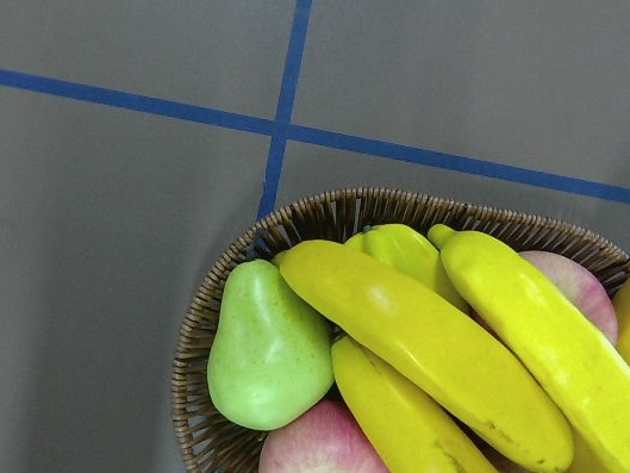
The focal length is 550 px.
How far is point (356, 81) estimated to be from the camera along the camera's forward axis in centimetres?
36.2

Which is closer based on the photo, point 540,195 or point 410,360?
point 410,360

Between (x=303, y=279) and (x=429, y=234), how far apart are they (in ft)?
0.290

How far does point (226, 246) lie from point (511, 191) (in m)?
0.194

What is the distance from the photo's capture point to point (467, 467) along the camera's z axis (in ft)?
0.837

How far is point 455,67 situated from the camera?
1.208ft

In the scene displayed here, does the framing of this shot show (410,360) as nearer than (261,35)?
Yes

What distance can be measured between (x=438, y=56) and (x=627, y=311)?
0.193m

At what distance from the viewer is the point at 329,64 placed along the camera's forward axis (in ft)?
1.182

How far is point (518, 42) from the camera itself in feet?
1.219

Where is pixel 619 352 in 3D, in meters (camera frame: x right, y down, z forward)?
(0.159, 0.060, 0.293)

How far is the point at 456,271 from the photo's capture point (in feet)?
0.913

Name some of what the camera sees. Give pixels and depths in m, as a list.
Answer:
- wicker basket (209,449): 0.321 m
- green pear (269,347): 0.285 m

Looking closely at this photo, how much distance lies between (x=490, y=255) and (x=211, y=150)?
185 millimetres

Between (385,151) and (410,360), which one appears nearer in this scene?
(410,360)

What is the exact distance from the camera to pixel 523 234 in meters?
0.335

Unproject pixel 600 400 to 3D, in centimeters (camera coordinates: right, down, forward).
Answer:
(12.2, 7.0, 24.0)

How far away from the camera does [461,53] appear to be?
14.50 inches
